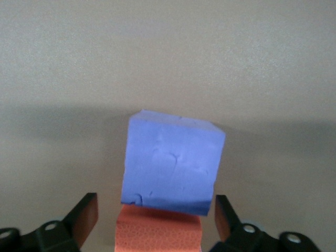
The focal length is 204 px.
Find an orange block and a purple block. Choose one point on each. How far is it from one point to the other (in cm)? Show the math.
Orange block: at (157, 234), depth ≈ 13.3 cm
Purple block: at (173, 159), depth ≈ 12.9 cm
Offset in the image plane ≈ 5.1 cm
Depth offset = 13.3 - 12.9 = 0.4 cm
Total distance = sqrt(offset in the image plane^2 + depth offset^2) = sqrt(5.1^2 + 0.4^2) = 5.1 cm
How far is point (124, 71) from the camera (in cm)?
17.7
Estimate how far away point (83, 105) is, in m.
0.183
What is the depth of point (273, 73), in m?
0.175
